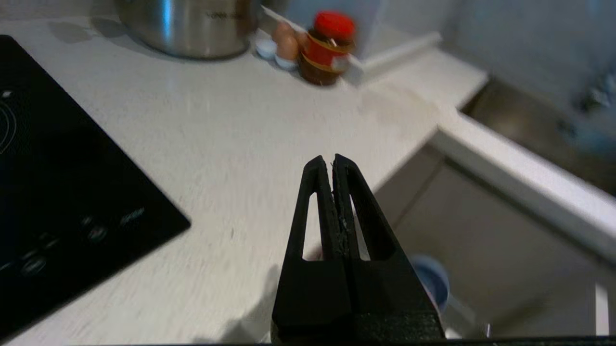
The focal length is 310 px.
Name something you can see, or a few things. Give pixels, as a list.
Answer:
- tabletop (231, 144)

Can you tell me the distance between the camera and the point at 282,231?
329mm
